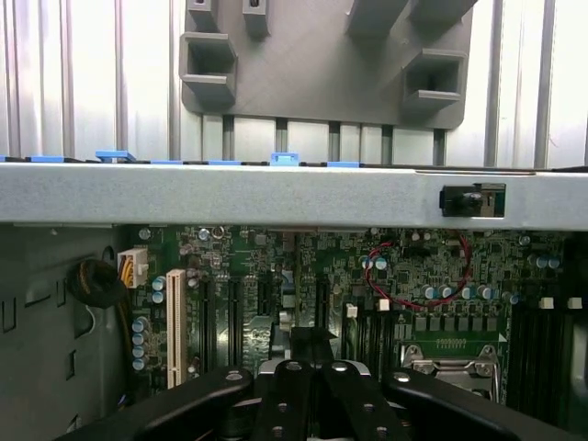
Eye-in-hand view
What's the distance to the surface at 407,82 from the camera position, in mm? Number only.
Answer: 260
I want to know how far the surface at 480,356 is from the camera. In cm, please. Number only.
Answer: 26.3
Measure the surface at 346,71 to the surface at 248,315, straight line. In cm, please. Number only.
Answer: 19.2
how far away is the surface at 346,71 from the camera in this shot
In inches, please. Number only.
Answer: 10.4
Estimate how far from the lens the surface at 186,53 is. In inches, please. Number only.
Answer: 8.8
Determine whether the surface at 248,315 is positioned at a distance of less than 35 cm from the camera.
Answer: yes
